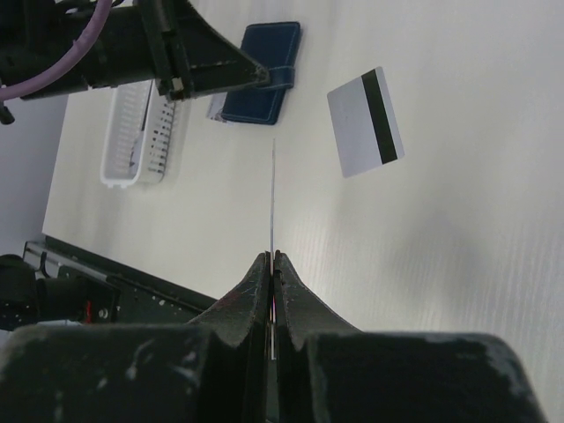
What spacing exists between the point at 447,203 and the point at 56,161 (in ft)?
2.412

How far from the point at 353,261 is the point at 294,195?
0.085 metres

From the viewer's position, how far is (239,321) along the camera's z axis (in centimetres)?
7.8

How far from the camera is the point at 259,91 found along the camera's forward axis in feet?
1.158

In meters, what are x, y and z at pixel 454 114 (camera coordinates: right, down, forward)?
(0.126, -0.073, 0.250)

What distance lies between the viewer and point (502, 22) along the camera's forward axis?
23.8cm

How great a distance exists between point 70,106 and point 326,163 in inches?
24.61

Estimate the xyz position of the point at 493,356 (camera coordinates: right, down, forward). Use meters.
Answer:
(0.020, 0.013, 0.032)

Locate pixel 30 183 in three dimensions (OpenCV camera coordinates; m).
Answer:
(-0.536, -0.065, 0.727)

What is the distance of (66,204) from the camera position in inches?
25.08

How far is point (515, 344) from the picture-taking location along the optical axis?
210mm

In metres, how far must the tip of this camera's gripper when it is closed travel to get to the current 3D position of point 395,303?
0.147

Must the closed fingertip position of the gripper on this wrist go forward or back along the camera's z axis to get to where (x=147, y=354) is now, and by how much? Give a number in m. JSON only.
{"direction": "back", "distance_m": 0.117}

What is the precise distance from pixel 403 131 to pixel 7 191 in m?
0.783

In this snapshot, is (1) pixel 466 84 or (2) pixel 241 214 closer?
(1) pixel 466 84

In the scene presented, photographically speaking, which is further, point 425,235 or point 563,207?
point 425,235

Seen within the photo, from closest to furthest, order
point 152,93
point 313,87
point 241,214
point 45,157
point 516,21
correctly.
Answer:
point 516,21 < point 313,87 < point 241,214 < point 152,93 < point 45,157

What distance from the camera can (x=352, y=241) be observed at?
0.935 feet

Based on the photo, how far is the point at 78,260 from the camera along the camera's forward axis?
57.7 cm

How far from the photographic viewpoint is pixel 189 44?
0.287 meters

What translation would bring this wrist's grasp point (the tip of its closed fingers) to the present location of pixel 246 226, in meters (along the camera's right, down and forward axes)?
(-0.033, -0.008, 0.209)

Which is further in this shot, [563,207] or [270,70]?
[270,70]

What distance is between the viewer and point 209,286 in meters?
0.380

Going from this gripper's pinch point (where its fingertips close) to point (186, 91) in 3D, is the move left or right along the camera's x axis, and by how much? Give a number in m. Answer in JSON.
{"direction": "left", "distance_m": 0.076}

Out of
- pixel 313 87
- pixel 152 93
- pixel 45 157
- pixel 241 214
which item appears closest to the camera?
pixel 313 87

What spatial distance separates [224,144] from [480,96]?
25.7 cm

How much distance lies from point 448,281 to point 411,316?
0.036m
